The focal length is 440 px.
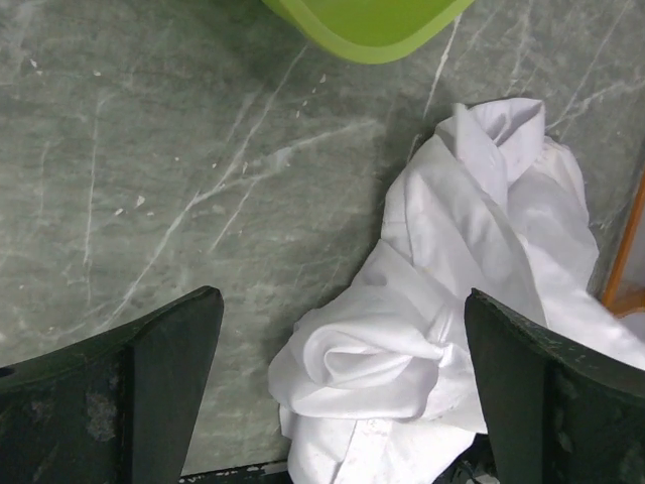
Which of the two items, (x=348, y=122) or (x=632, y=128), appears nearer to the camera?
(x=348, y=122)

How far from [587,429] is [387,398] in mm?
249

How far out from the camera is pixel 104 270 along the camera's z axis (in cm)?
27.1

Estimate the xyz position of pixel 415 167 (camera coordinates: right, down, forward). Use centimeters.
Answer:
(6.8, -5.3, 31.0)

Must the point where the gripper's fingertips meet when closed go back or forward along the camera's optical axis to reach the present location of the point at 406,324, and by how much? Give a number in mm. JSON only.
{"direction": "forward", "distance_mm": 124}

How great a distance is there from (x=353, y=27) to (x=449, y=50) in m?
0.15

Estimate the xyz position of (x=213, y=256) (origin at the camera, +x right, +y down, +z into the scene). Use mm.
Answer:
(-74, 10, 303)

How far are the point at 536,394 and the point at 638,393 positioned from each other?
0.03 meters

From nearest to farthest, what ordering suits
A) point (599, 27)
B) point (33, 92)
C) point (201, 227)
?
point (33, 92) → point (201, 227) → point (599, 27)

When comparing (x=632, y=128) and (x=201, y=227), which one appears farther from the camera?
(x=632, y=128)

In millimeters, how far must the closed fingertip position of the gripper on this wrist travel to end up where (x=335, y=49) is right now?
130

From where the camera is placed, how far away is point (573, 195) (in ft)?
1.49

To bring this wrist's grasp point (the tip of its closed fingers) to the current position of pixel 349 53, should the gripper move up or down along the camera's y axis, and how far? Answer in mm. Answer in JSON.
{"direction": "up", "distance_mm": 113}

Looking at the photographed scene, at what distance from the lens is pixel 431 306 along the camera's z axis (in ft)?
0.93

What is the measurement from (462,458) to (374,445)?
31.0cm

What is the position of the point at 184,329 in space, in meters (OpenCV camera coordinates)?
(-0.037, 0.024, 0.122)

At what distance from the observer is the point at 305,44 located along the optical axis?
288 mm

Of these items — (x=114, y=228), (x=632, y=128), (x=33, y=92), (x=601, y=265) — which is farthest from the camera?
(x=601, y=265)

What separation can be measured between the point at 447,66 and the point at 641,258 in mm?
568

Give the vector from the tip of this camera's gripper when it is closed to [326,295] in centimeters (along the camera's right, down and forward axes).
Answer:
(-0.3, 2.7, 21.6)

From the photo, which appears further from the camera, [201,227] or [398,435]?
[398,435]

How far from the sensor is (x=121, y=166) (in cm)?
25.7

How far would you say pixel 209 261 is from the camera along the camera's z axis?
0.996 feet

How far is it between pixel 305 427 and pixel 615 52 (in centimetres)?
51.9

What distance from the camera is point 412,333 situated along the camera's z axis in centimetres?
27.1

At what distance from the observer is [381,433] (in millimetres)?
344

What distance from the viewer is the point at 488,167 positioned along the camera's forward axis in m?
0.32
